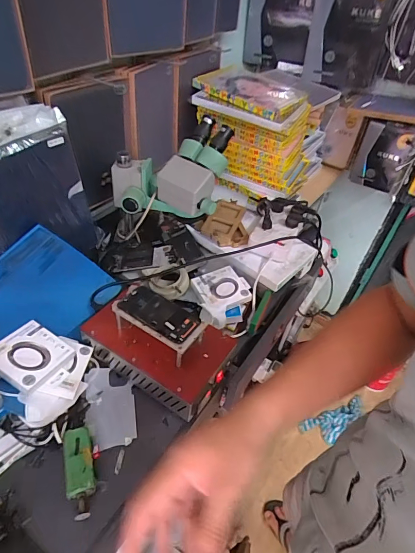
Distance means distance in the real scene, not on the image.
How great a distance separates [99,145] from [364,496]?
107.8 centimetres

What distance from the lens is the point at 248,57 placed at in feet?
4.043

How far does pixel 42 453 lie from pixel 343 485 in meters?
0.478

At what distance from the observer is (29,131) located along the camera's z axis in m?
0.621

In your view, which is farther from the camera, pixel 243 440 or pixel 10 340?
pixel 10 340

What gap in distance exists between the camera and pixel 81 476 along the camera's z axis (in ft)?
1.775

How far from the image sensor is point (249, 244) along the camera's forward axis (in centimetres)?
89.1

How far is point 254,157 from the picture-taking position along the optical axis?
3.310 ft

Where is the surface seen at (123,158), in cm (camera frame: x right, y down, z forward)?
(-19.1, -27.0, 82.7)

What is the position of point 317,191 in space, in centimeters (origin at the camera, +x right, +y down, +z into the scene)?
(40.9, -31.7, 134.3)

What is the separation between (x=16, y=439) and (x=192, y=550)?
0.351m

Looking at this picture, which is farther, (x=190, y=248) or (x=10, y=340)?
(x=190, y=248)

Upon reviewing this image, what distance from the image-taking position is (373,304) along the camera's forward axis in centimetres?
41.4

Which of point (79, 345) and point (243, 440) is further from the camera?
point (79, 345)

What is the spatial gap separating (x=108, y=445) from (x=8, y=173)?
491 mm

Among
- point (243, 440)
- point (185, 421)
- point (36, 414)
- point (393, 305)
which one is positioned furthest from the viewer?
point (185, 421)

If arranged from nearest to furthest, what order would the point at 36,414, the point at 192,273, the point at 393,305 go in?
the point at 393,305, the point at 36,414, the point at 192,273

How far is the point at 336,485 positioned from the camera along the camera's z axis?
359 mm

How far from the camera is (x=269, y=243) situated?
2.829 feet

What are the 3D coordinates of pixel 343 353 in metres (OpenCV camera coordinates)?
(0.149, 0.084, 0.396)

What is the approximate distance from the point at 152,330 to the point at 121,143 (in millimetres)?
731

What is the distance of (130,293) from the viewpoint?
26.87 inches

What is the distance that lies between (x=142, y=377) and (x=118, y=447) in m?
0.118
